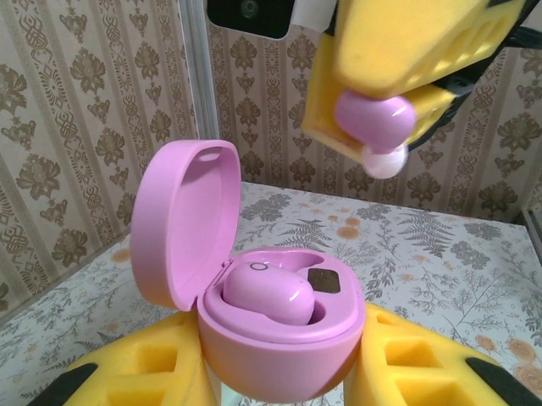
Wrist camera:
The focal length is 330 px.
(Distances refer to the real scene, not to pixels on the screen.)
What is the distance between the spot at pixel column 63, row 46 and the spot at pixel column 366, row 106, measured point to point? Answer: 60.0 cm
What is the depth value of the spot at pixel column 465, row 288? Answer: 47.9 cm
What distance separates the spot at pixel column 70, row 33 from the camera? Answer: 51.9 cm
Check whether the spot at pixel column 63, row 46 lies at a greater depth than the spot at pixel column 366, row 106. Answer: yep
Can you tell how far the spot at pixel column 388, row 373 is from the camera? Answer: 5.7 cm
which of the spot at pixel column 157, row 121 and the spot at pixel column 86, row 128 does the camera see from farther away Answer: the spot at pixel column 157, row 121
